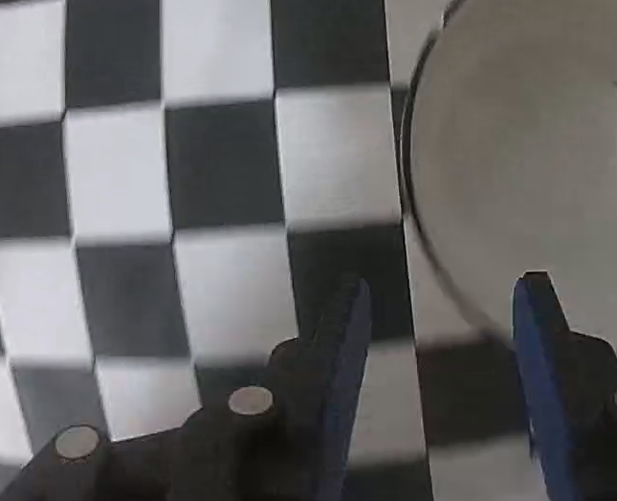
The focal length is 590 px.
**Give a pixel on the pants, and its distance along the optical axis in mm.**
I can't see the pants here.

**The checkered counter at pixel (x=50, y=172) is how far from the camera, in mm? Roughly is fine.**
The distance between the lens and the checkered counter at pixel (x=50, y=172) is 186 millimeters.

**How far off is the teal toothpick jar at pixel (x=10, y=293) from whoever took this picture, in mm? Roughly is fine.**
No teal toothpick jar in view, so I can't say.

